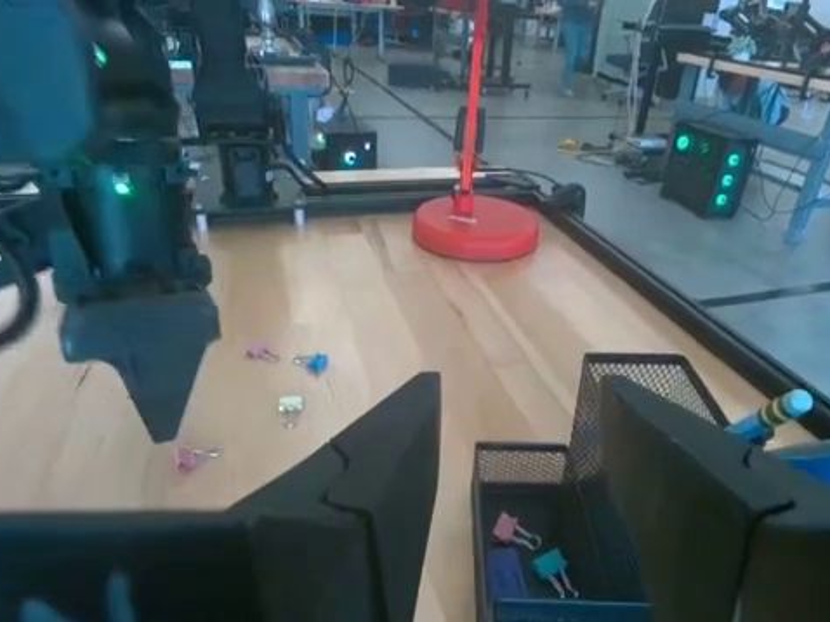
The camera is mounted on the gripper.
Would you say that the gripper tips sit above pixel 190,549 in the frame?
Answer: yes
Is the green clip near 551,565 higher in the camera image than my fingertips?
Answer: no
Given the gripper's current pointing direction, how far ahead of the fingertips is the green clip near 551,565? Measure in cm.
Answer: ~12.4 cm
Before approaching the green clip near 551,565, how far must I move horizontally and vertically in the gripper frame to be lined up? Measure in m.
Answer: right 0.028 m, then down 0.164 m
